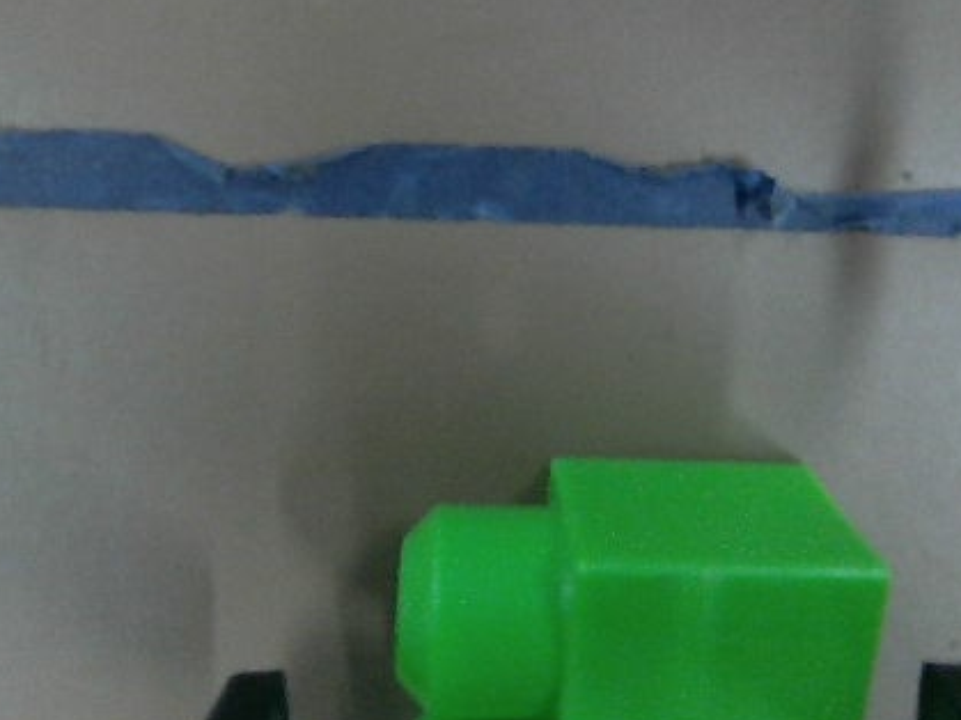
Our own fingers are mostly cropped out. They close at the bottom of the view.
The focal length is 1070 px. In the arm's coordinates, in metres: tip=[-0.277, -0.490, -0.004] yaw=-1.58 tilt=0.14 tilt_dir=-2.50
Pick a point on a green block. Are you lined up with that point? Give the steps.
Green block: pixel (638, 656)
Where the gripper would land: (596, 695)
Offset right in the image ≈ 0.001 m
Offset up in the image ≈ 0.026 m
Image right, in the arm's axes = (cos(yaw), sin(yaw)) = (cos(-1.58), sin(-1.58)) = (-0.009, -1.000)
Image up, in the arm's axes = (-sin(yaw), cos(yaw)) = (1.000, -0.009)
Move = offset right × image right + offset up × image up = 0.001 × (-0.009, -1.000) + 0.026 × (1.000, -0.009) = (0.026, -0.001) m
New position = tip + move = (-0.277, -0.490) + (0.026, -0.001) = (-0.251, -0.491) m
Distance to move = √(0.026² + (-0.001)²) = 0.026 m
Lined up (within 0.02 m)? 0.026 ≥ 0.02, so no
